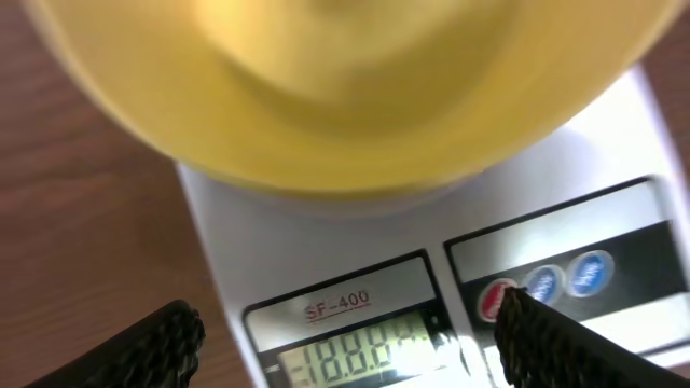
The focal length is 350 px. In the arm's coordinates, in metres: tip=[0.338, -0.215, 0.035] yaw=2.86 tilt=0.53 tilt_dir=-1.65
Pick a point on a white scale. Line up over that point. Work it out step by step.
White scale: pixel (360, 287)
Where the gripper would land: (353, 300)
Offset right in the picture ≈ 0.003 m
Offset up in the picture ≈ 0.005 m
Picture right, in the arm's axes = (cos(yaw), sin(yaw)) = (cos(2.86), sin(2.86)) = (-0.961, 0.278)
Picture up, in the arm's axes = (-sin(yaw), cos(yaw)) = (-0.278, -0.961)
Move = offset right × picture right + offset up × picture up = 0.003 × (-0.961, 0.278) + 0.005 × (-0.278, -0.961) = (-0.004, -0.004) m
New position = tip + move = (0.338, -0.215) + (-0.004, -0.004) = (0.334, -0.219) m
Distance to move = √((-0.004)² + (-0.004)²) = 0.006 m
Already lined up (within 0.02 m)? 0.006 < 0.02, so yes
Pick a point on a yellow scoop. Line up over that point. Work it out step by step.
Yellow scoop: pixel (315, 97)
Where the gripper would land: (353, 300)
Offset right in the picture ≈ -0.009 m
Offset up in the picture ≈ 0.062 m
Picture right, in the arm's axes = (cos(yaw), sin(yaw)) = (cos(2.86), sin(2.86)) = (-0.961, 0.278)
Picture up, in the arm's axes = (-sin(yaw), cos(yaw)) = (-0.278, -0.961)
Move = offset right × picture right + offset up × picture up = -0.009 × (-0.961, 0.278) + 0.062 × (-0.278, -0.961) = (-0.009, -0.062) m
New position = tip + move = (0.338, -0.215) + (-0.009, -0.062) = (0.329, -0.277) m
Distance to move = √((-0.009)² + (-0.062)²) = 0.063 m
Already lined up (within 0.02 m)? 0.063 ≥ 0.02, so no
